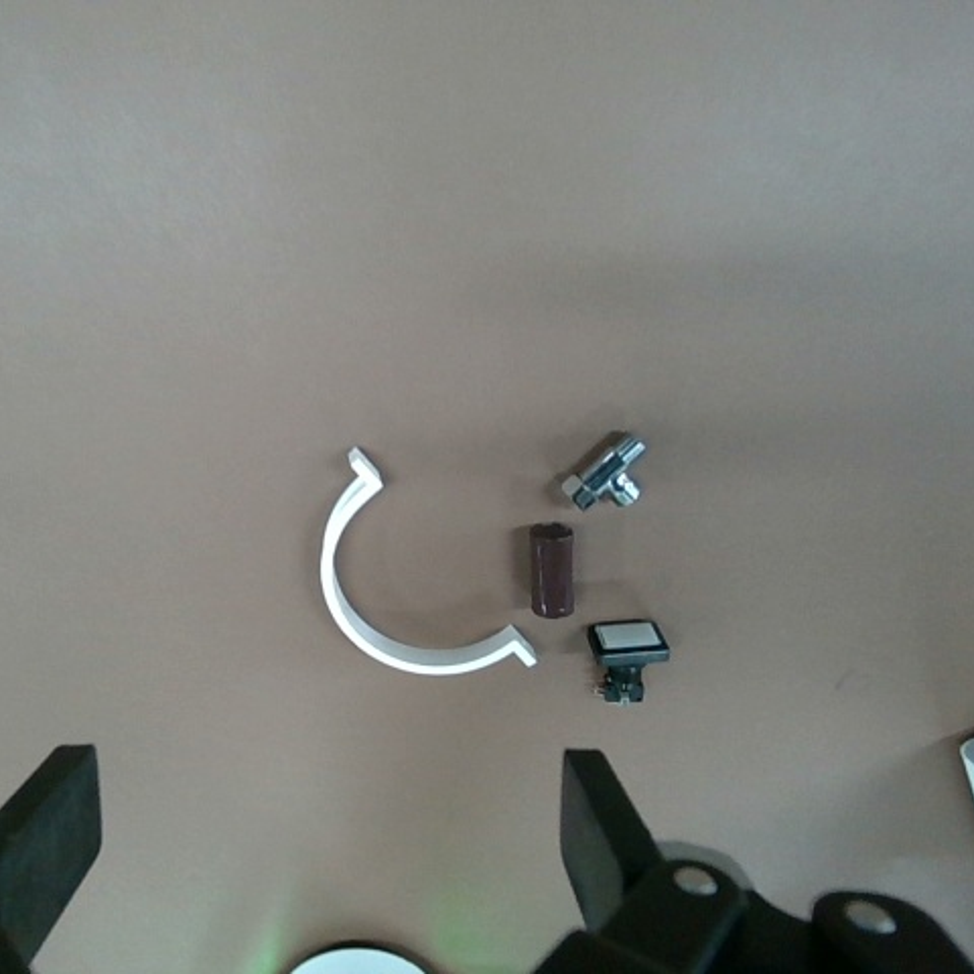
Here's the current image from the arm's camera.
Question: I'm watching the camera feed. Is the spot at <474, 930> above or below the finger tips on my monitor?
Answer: below

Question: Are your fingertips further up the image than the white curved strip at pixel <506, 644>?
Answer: no

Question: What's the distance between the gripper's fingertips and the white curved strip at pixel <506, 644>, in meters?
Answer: 0.414

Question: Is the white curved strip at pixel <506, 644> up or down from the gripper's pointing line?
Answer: down

